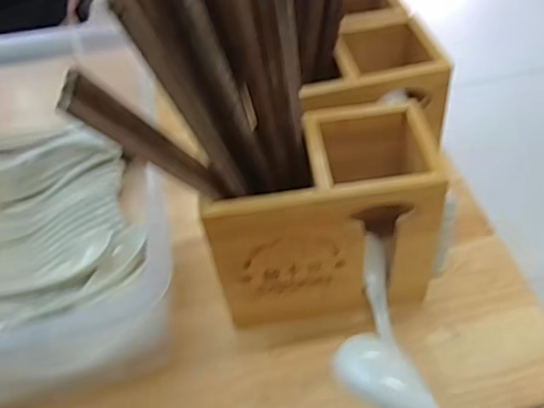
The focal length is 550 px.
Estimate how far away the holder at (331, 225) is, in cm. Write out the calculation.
Edges: (202, 231), (449, 185)
Physical size ≈ 20.1 cm
Size in pixels = √((449 − 202)² + (231 − 185)²) = 251 px
Distance = focal length × physical size ÷ size in pixels = 550 × 20.1 ÷ 251 = 44.0 cm
